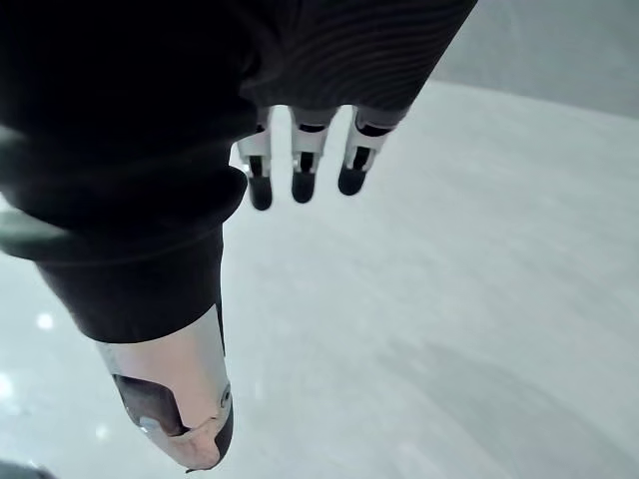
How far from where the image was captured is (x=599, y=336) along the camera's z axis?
0.794 feet

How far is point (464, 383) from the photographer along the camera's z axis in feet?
0.702

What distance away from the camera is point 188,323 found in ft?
0.225

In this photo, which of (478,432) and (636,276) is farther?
(636,276)

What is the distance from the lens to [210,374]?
8.7cm

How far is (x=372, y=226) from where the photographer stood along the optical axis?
300 mm

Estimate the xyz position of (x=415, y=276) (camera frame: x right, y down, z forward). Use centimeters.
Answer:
(9.3, 2.3, 26.7)

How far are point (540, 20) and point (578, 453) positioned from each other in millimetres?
590

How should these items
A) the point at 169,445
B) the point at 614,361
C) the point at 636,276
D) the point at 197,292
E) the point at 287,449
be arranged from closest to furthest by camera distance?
the point at 197,292, the point at 169,445, the point at 287,449, the point at 614,361, the point at 636,276

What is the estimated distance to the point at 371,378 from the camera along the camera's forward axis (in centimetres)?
21.2

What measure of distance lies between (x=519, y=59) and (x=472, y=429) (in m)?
0.590

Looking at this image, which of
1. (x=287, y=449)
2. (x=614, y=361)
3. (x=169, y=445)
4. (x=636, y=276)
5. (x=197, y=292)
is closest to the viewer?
(x=197, y=292)

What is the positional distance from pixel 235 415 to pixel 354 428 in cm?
7.7

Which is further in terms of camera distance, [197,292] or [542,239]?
[542,239]

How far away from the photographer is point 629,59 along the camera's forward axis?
0.478 meters

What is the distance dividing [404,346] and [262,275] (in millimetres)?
127

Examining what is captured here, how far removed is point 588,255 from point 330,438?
303 millimetres

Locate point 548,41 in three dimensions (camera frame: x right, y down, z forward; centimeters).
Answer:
(38.6, -34.1, 48.0)

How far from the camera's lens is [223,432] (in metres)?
0.103

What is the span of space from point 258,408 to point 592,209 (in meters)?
0.408

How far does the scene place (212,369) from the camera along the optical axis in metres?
0.088

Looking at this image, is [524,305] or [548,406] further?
[524,305]

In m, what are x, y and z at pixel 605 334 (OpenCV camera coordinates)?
(0.241, 0.069, 0.243)
